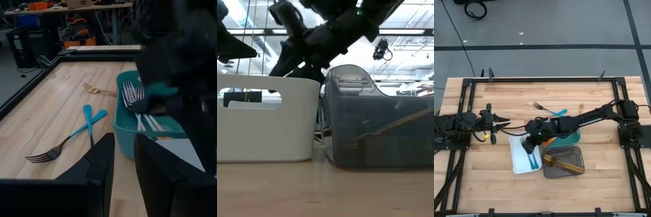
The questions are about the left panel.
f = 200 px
To point right at the blue-handled fork near (x=59, y=147), I need to shift 106 millimetres to the left and 139 millimetres down.
The horizontal offset in the image from the tool tip to the blue-handled utensil near (x=88, y=118) is 57 millimetres to the left.
Straight-line range from the fingertips to the gold fork near (x=98, y=90): 437 millimetres.
The blue-handled fork near (x=59, y=147) lies ahead of the gripper tips, along the gripper axis, by 228 millimetres.
